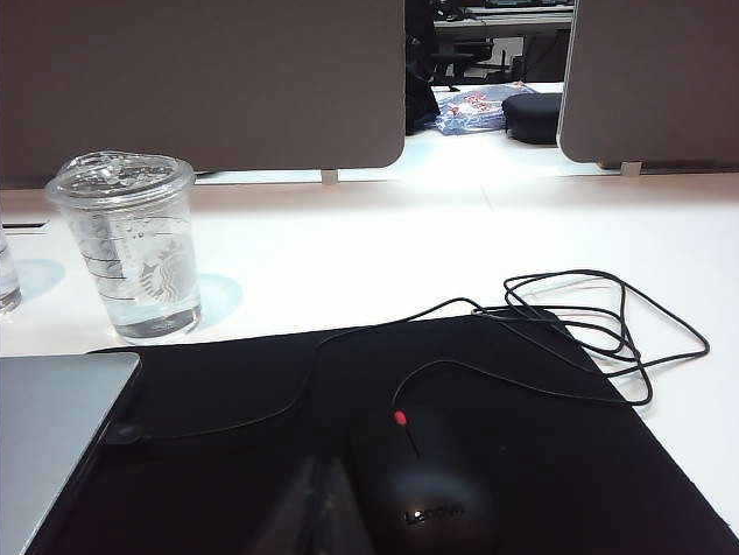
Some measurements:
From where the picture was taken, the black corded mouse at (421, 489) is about 9.5 inches away.
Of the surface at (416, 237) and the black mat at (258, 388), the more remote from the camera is the surface at (416, 237).
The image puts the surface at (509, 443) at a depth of 11.8 inches.
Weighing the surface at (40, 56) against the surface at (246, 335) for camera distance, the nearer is the surface at (246, 335).
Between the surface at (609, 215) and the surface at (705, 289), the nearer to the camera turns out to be the surface at (705, 289).
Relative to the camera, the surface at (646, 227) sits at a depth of 22.1 inches.
